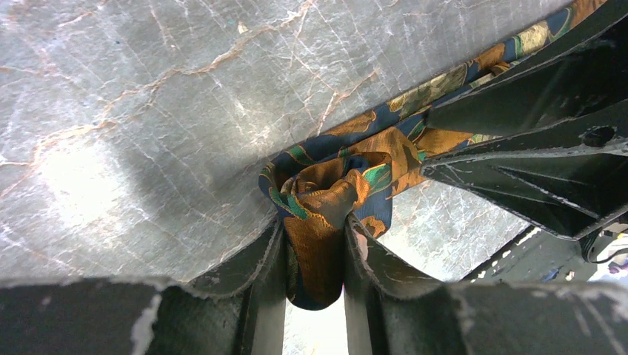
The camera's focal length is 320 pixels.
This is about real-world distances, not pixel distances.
Question: Calculate the distance from the point at (535, 137) to the point at (75, 115).
Answer: 0.185 meters

Question: Distance of the point at (108, 50) relative to the point at (414, 23)?
Answer: 0.158 meters

Question: Can you tell how far the point at (157, 23) is from the camera?
Answer: 0.128 meters

Question: Distance from camera: which is greater, the point at (108, 50) or the point at (414, 23)?
Answer: the point at (414, 23)

Question: What's the depth of the point at (212, 71) in this frame?
Answer: 0.141 meters

Question: How much distance separates the camera from the point at (75, 115)?
Answer: 0.121 meters

Question: Tell me how far into the scene the point at (535, 137) sits, measured from the camera.
Answer: 0.133 meters

